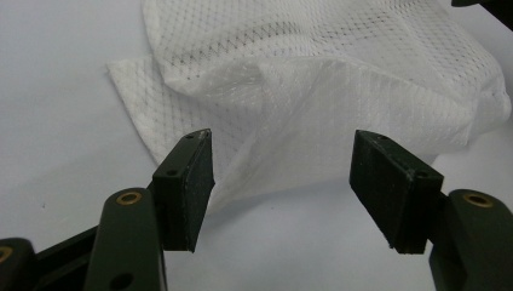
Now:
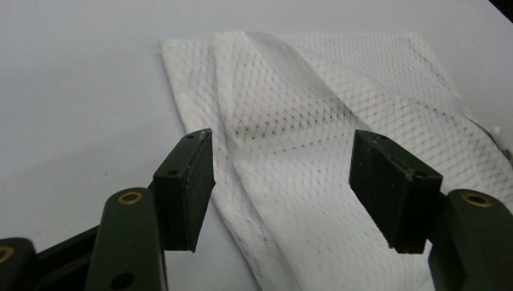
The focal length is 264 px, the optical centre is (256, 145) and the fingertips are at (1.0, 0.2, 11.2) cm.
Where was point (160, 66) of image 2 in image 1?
[112, 89]
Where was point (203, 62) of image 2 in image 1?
[156, 79]
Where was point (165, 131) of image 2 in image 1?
[129, 153]
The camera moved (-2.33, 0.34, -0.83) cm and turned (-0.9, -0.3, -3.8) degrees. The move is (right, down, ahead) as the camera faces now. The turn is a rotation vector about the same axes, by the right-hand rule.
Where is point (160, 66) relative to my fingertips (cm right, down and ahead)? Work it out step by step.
Match in image 1: (112, 89)
Lens distortion: small
Corrected for the turn = (112, 89) rotated by (0.9, 0.3, 3.8) degrees = (117, 75)
Shift in x = 117 - 160 = -43 px
Pixels from centre = 117 - 256 = -139 px
Depth = (focal length × move right - pixels from centre × move ahead) / shift = (264 × (-2.33) - (-139) × (-0.83)) / (-43) = (-615.12 - 115.37) / (-43) = -730.49 / (-43) = 17.0 cm
Right of the camera ≈ -6.3 cm
Down from the camera ≈ -5.2 cm
Offset = (right, down, depth) - fingertips = (-6.3, -5.2, 17.0) - (1.0, 0.2, 11.2) = (-7.3, -5.4, 5.8) cm
Between the fingers? no
